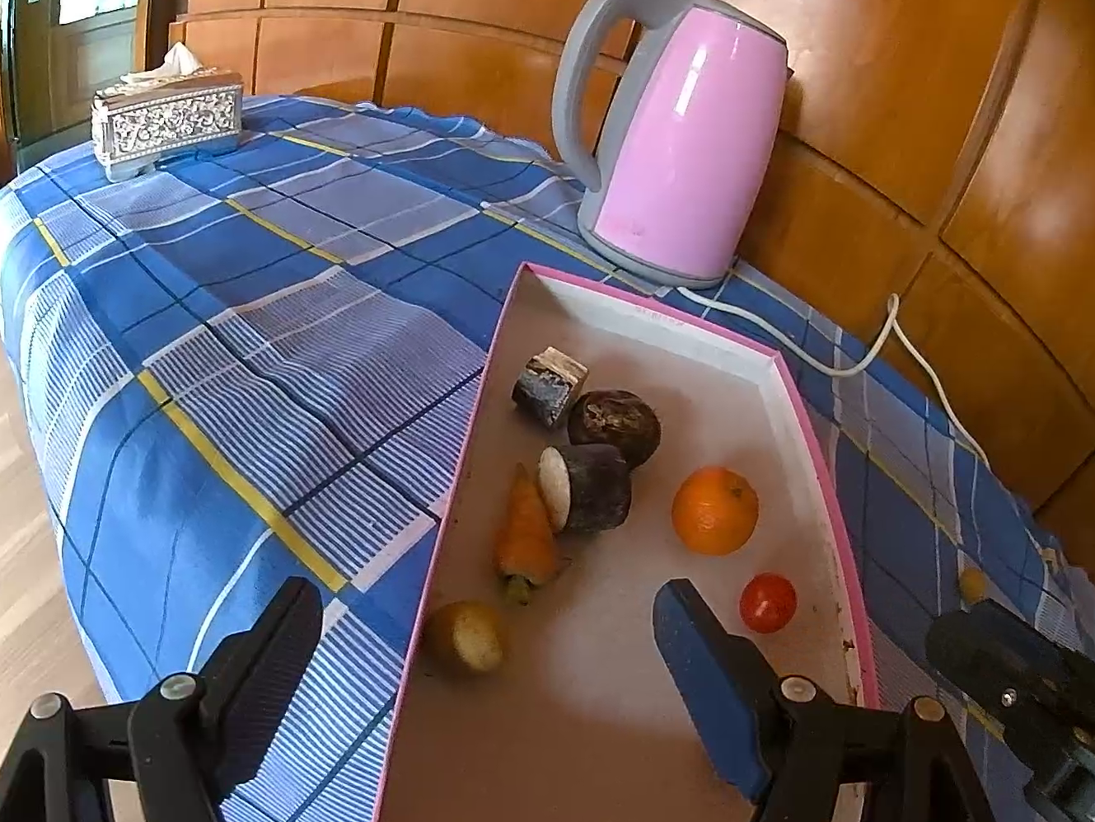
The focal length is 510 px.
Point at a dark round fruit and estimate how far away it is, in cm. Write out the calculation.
Location: (615, 418)
Opposite edges: (573, 406), (659, 442)
Span in the image = sqrt((659 - 573)^2 + (442 - 406)^2) = 93 px
Real span ≈ 4.4 cm
Depth = focal length * real span / span in the image = 510 * 4.4 / 93 = 24.1 cm
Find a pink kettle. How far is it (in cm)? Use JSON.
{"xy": [671, 180], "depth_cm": 32.6}
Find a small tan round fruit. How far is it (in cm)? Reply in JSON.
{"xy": [460, 634], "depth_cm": 14.4}
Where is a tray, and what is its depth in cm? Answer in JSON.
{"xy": [565, 764], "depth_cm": 14.1}
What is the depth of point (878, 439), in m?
0.324
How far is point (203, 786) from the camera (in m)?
0.048
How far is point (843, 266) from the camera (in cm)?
42.5
